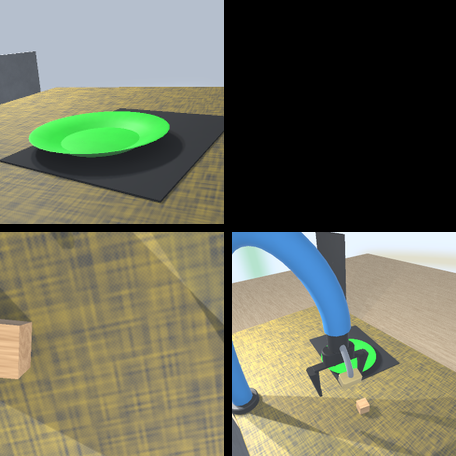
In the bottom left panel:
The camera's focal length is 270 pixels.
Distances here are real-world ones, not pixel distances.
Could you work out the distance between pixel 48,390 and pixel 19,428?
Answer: About 36 millimetres apart.
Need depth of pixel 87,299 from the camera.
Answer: Around 176 millimetres.
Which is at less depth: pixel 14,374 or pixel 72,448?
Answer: Pixel 14,374.
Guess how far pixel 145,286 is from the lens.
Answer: Approximately 177 millimetres.
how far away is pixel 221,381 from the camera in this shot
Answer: 189 millimetres from the camera.
